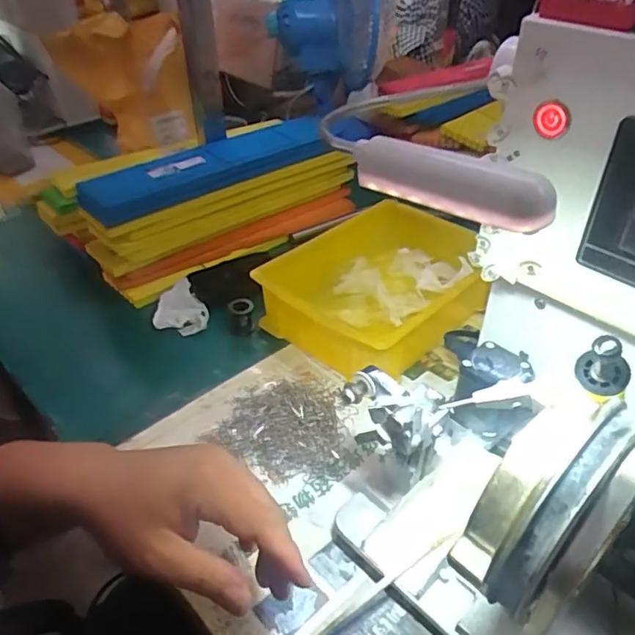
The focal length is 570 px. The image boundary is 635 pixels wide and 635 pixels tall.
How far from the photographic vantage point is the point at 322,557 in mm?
423

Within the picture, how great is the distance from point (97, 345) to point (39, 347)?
0.058 metres

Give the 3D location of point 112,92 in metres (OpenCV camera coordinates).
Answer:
(-0.275, -0.302, 0.768)

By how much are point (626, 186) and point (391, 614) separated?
308 mm

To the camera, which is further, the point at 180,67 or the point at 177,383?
the point at 180,67

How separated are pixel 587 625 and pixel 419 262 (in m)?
0.408

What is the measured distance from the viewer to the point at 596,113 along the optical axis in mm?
299

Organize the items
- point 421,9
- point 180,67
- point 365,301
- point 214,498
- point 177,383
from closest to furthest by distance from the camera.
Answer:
point 214,498
point 177,383
point 365,301
point 180,67
point 421,9

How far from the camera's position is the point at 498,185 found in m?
0.204

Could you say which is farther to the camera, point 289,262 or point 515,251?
point 289,262

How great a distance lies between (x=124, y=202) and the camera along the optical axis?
1.988 feet

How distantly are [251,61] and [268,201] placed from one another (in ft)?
1.375

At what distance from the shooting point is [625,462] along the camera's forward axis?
24.5 cm

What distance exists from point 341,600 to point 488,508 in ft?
0.580

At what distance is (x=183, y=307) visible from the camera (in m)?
0.626

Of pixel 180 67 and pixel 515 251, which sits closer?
pixel 515 251

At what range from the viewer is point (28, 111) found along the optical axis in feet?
3.597

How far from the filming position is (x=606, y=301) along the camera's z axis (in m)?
0.349

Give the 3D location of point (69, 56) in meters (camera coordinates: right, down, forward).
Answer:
(-0.312, -0.328, 0.718)

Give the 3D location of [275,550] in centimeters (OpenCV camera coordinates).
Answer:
(-2.4, 13.2, 32.3)

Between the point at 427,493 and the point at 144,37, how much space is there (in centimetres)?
76.0

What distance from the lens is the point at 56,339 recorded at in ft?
1.997

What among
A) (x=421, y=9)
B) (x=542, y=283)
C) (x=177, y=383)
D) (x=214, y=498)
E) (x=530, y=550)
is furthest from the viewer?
(x=421, y=9)
